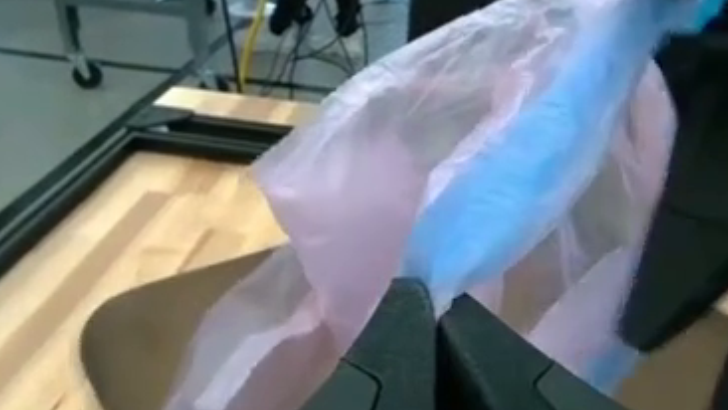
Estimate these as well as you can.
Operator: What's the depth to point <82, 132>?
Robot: 2498 millimeters
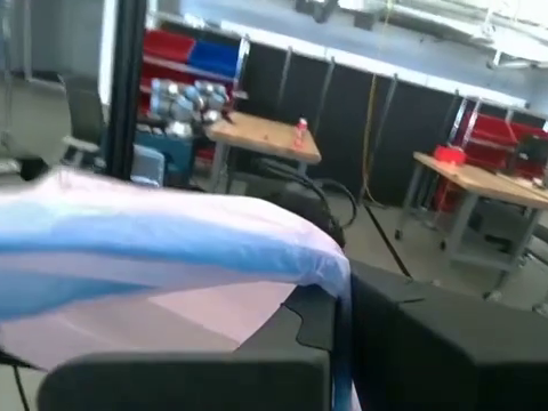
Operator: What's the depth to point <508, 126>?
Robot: 4348 millimeters
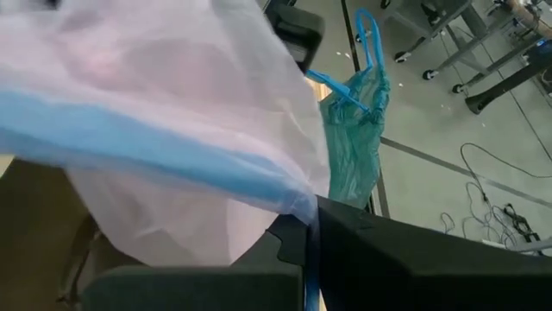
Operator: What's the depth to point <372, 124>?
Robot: 503 millimeters
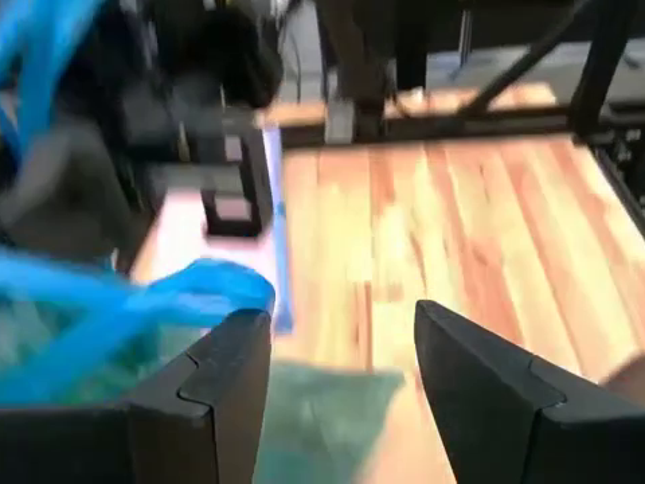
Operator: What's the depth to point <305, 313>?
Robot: 562 millimeters
